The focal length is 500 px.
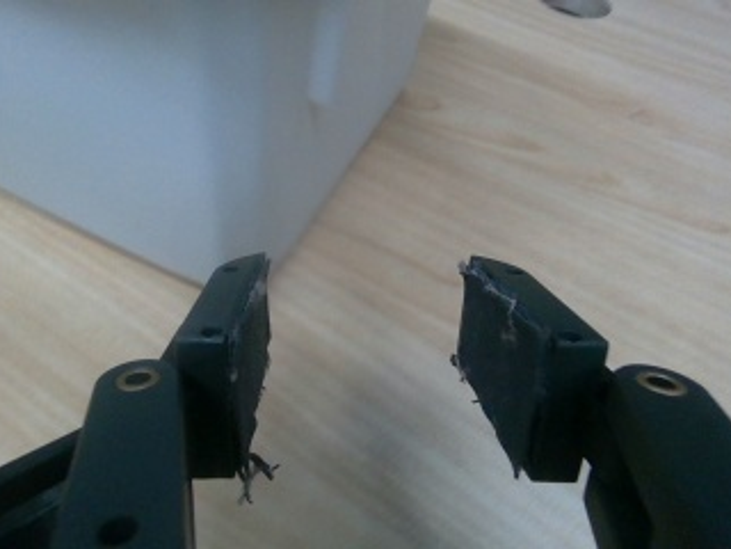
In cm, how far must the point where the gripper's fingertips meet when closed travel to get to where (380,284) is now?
6.6

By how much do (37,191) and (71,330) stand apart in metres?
0.054

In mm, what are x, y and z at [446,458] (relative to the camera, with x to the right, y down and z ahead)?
(23, 53, 146)

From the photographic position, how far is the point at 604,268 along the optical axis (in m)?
0.201

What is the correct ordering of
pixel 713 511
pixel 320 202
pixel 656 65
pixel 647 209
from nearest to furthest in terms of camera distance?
pixel 713 511, pixel 320 202, pixel 647 209, pixel 656 65

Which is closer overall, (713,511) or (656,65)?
(713,511)

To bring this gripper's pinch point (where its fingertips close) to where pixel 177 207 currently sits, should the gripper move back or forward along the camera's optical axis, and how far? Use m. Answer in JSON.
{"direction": "forward", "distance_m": 0.021}

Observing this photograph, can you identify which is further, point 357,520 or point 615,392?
point 357,520

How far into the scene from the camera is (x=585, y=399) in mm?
75

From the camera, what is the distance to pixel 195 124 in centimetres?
11.8

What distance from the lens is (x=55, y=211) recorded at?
16.8 cm

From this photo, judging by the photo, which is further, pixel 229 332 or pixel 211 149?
pixel 211 149

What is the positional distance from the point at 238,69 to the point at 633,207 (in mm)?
185

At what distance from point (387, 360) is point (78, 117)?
0.368 feet

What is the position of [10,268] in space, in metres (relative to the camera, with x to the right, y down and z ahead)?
(-0.120, -0.002, 0.156)

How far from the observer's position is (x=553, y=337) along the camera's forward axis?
0.073 metres

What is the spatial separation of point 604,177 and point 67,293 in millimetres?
225

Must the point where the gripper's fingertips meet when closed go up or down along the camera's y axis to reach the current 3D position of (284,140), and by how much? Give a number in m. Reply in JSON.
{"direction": "up", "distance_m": 0.041}

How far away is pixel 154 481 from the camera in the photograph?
0.164 ft

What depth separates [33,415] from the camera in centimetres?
13.2

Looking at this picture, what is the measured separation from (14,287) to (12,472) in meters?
0.121

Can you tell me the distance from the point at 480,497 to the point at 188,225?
0.112 m

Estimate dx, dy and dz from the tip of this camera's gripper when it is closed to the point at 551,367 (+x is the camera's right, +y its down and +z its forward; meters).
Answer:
(0.029, 0.007, -0.039)

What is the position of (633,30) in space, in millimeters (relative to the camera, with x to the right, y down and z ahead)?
(165, -151, 324)

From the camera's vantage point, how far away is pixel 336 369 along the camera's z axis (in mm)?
157

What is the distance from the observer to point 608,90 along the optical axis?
278 mm

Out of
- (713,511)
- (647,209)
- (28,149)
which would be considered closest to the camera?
(713,511)
